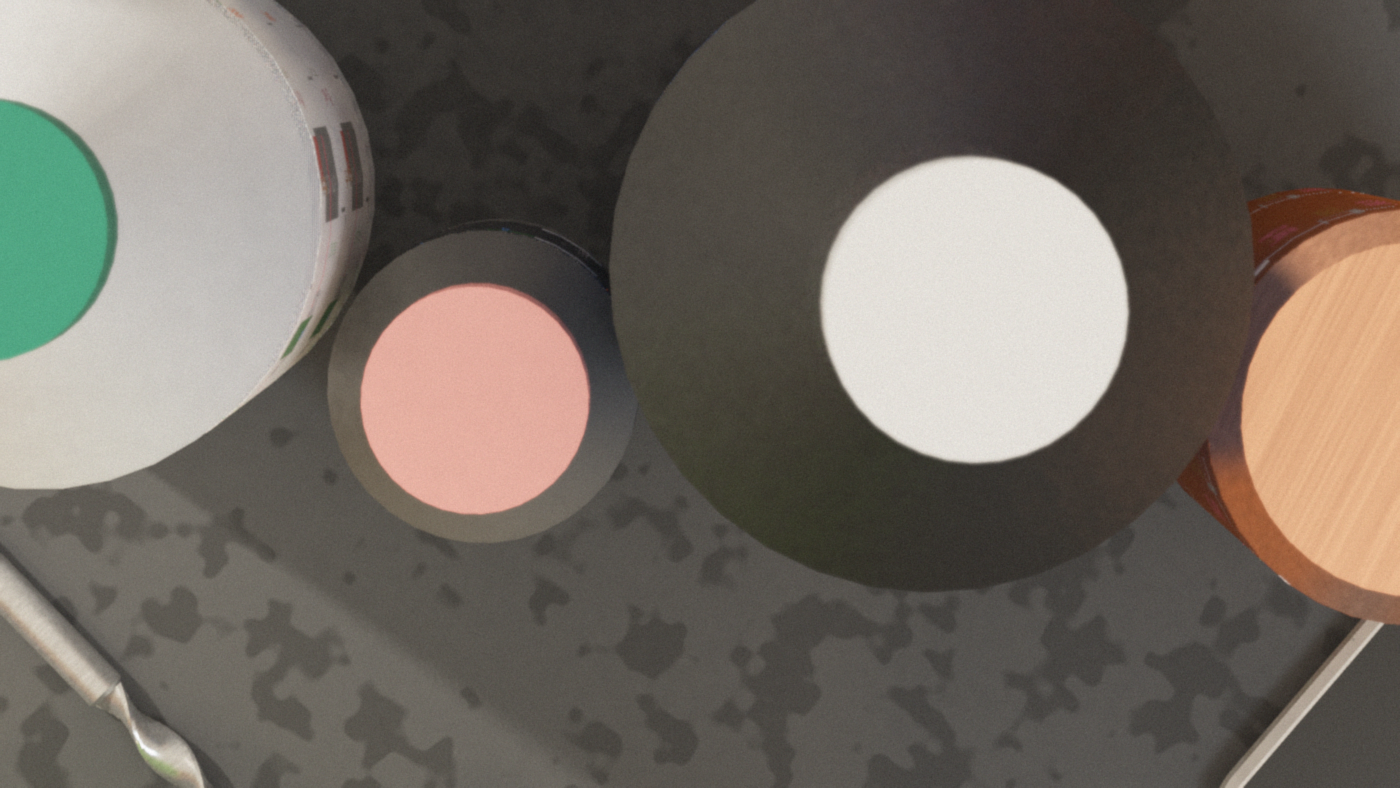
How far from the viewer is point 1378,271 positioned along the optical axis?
0.774 meters

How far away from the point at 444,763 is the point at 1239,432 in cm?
18.0

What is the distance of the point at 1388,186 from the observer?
0.907 metres

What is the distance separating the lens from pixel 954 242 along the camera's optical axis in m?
0.607

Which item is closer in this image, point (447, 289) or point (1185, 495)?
point (447, 289)

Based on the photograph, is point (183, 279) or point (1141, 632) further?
point (1141, 632)

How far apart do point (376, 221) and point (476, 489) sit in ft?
0.354

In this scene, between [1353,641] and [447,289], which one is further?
[1353,641]

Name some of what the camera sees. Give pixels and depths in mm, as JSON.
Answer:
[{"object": "bottle", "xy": [483, 382], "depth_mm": 808}]

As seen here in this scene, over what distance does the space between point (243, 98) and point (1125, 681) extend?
21.6 cm

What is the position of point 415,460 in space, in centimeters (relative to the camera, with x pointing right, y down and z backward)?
(-3.7, 0.9, -80.8)

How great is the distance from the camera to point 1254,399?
2.542ft

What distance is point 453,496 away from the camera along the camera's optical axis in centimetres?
80.8

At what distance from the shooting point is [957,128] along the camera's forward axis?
673mm

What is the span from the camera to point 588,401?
810mm

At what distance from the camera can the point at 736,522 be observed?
72.3cm

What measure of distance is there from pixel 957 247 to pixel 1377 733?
313 millimetres

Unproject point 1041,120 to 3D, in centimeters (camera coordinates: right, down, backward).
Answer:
(3.8, -3.0, -68.1)
